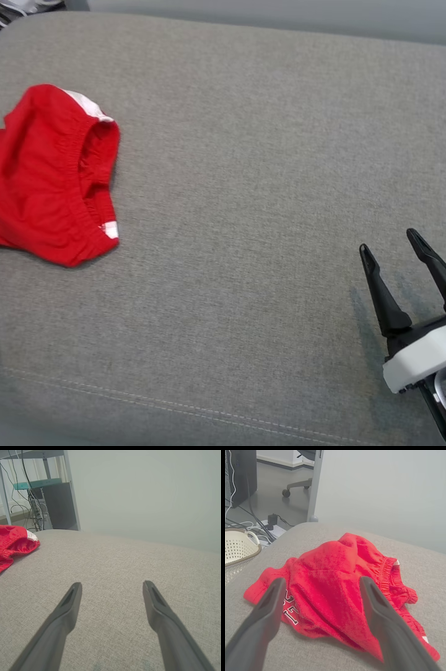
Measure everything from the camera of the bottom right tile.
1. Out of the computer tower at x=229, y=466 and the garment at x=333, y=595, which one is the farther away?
the computer tower
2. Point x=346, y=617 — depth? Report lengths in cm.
approximately 20.3 centimetres
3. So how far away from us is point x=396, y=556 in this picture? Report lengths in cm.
approximately 40.9 centimetres
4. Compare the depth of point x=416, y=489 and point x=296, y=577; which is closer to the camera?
point x=296, y=577
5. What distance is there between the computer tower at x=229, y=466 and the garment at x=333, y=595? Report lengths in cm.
approximately 125.1 centimetres
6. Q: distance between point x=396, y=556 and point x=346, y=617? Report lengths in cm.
approximately 24.8 centimetres
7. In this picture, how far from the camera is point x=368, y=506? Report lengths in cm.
approximately 72.6 centimetres
